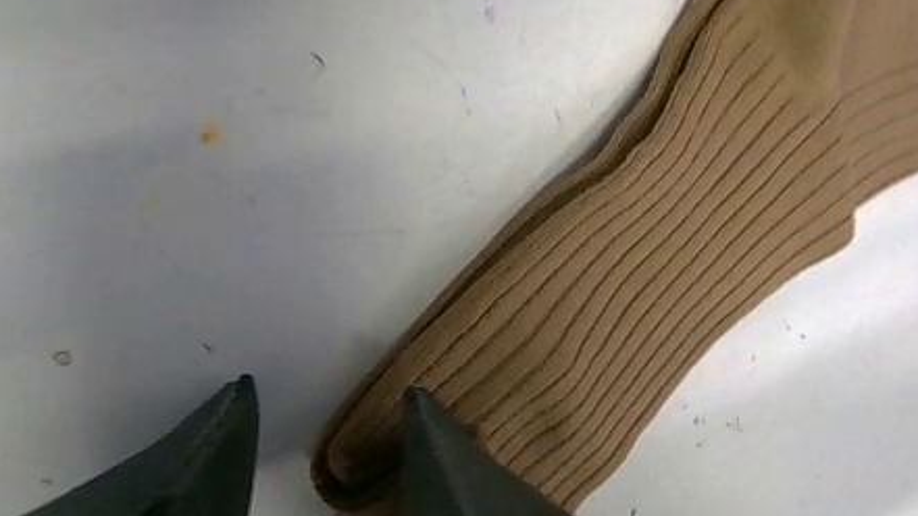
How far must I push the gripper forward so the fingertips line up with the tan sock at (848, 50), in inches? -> 3.5 inches
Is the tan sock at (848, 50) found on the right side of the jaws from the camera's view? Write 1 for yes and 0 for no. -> 1
